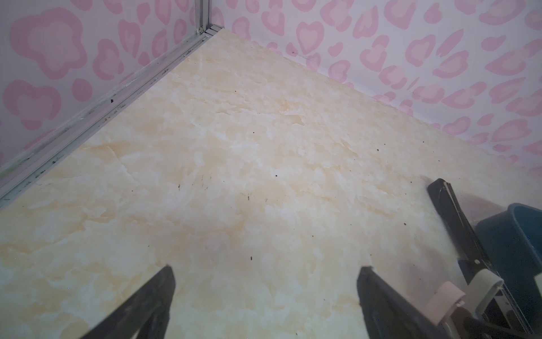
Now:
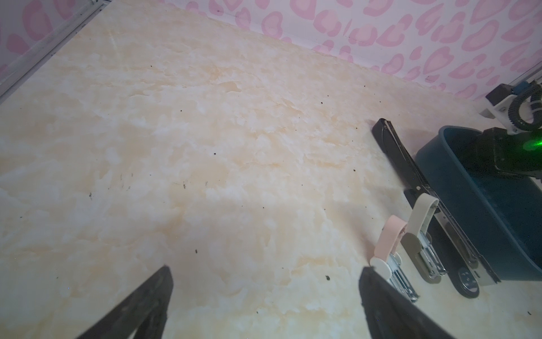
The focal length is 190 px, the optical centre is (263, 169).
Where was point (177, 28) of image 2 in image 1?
[258, 63]
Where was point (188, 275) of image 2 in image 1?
[243, 277]
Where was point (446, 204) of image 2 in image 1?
[510, 289]
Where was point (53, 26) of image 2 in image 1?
[168, 48]
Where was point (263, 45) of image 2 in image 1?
[328, 87]
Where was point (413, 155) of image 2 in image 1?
[473, 225]
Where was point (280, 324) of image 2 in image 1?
out of view
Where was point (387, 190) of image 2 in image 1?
[439, 254]
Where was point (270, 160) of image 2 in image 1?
[323, 193]
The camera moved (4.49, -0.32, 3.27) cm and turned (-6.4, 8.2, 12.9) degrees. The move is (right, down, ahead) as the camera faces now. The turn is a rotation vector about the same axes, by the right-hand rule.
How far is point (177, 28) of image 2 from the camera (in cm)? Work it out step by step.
Match in image 1: (258, 63)
Lens distortion: small, but non-square pixels can throw off triangulation
Depth by eye ≈ 40.1 cm
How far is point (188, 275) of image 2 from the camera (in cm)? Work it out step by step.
Match in image 1: (243, 277)
Lens distortion: small, but non-square pixels can throw off triangulation
Depth by eye ≈ 19.4 cm
